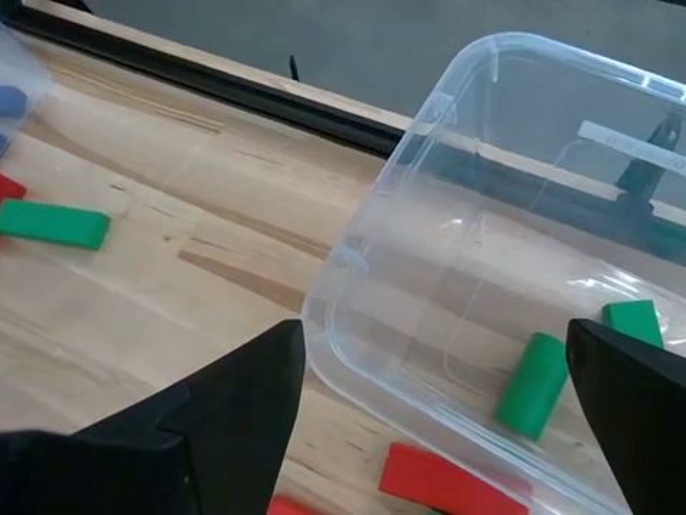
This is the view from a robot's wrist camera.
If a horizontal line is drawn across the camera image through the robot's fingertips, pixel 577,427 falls below it.
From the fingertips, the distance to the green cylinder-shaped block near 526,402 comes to 20.8 centimetres.
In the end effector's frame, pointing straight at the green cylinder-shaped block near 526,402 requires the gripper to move down.
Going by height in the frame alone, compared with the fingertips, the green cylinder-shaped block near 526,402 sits lower.
